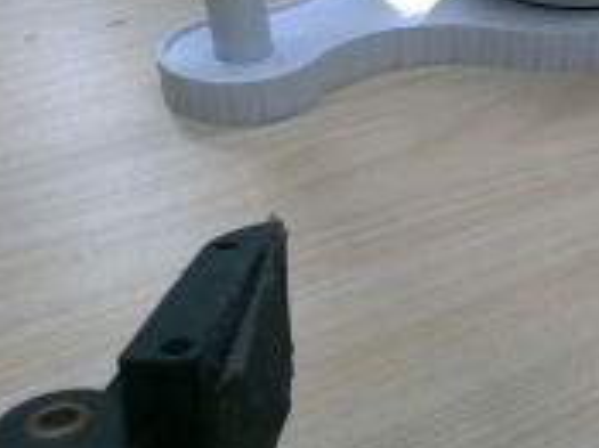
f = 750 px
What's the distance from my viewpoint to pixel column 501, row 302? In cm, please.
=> Close to 17.0 cm.
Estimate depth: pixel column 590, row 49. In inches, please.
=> 10.0 in from the camera.
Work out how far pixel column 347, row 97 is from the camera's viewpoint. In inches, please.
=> The depth is 10.0 in.
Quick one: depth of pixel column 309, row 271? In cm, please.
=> It's roughly 18.5 cm from the lens.
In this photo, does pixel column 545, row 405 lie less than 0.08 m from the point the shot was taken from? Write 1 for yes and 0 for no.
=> 0
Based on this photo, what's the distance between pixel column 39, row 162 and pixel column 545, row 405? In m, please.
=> They're about 0.164 m apart.
